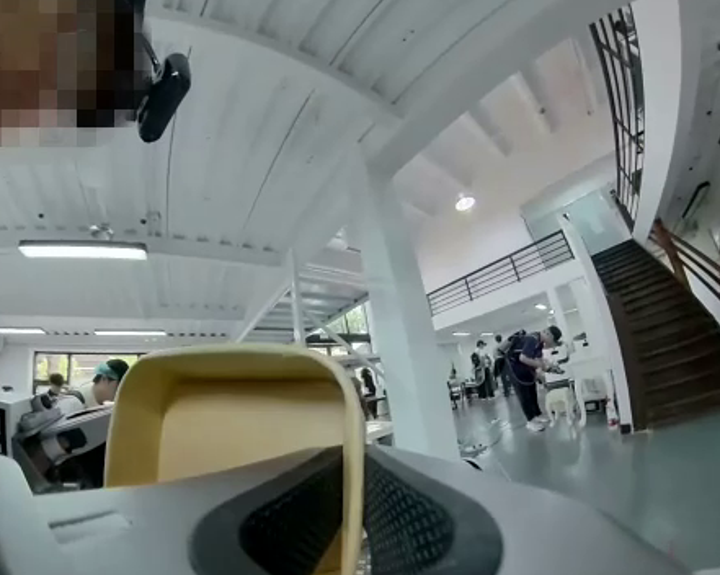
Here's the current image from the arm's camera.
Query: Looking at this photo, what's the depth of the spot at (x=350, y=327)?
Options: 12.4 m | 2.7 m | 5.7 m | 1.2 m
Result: 5.7 m
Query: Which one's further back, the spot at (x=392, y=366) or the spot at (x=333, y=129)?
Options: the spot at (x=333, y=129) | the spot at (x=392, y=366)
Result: the spot at (x=333, y=129)
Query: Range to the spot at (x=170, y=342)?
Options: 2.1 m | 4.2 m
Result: 4.2 m
